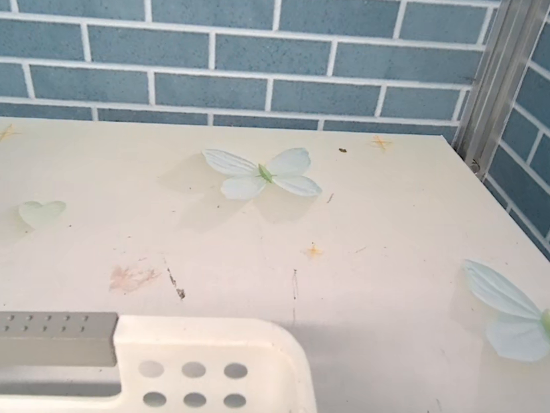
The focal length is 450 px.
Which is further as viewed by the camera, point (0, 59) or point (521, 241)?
point (0, 59)

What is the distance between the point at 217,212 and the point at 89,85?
0.214 m

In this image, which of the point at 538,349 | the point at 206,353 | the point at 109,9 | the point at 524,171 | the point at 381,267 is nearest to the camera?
the point at 206,353

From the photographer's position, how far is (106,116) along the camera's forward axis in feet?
1.551

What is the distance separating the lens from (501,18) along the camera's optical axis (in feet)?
1.433

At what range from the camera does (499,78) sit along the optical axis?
0.469m

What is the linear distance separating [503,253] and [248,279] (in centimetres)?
20.3

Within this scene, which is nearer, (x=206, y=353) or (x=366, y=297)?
(x=206, y=353)

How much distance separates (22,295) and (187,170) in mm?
174

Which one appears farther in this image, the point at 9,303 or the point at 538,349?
the point at 538,349

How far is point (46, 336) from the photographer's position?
0.155 metres

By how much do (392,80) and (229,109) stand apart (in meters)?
0.172

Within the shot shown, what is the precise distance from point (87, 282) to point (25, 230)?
0.074 metres

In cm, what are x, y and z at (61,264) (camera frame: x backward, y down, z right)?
(-29.6, 3.7, -14.5)

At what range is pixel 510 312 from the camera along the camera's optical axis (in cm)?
30.9

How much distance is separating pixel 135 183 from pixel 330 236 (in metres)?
0.171

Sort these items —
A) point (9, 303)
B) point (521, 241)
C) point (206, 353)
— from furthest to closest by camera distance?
point (521, 241)
point (9, 303)
point (206, 353)

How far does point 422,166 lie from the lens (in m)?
0.451

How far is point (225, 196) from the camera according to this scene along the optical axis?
37.8 centimetres

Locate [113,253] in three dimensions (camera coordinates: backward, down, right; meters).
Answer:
(-0.311, 0.031, -0.115)

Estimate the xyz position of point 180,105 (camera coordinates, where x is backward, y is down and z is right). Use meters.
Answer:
(-0.470, -0.101, -0.102)

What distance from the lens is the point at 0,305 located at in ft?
0.866

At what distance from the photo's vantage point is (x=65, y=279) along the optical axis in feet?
0.941
